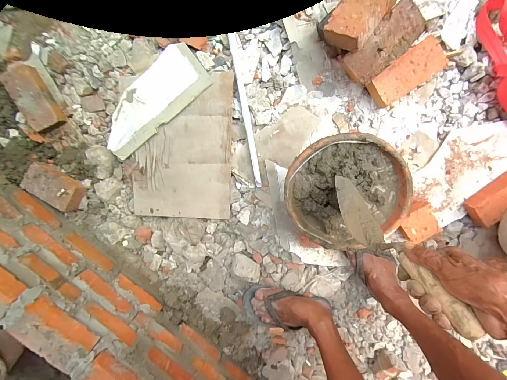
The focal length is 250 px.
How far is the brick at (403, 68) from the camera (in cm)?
59.1
